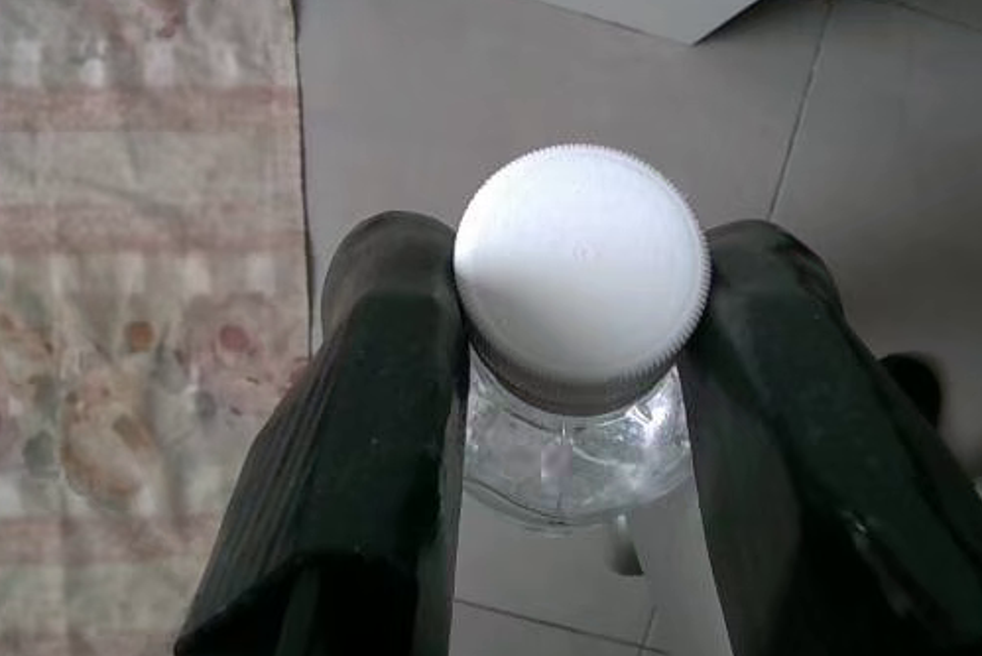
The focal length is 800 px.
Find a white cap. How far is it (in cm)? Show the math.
Pixel: (581, 264)
Edge pixels: (545, 151), (625, 404)
Apparent span = sqrt((625 - 545)^2 + (404 - 151)^2) = 265 px
True span: about 2.8 cm
Distance = focal length * true span / apparent span = 800 * 2.8 / 265 = 8.5 cm
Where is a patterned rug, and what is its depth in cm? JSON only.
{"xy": [97, 298], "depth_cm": 62.8}
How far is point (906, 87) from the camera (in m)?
0.66
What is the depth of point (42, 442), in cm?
62.8
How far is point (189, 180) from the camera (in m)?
0.63
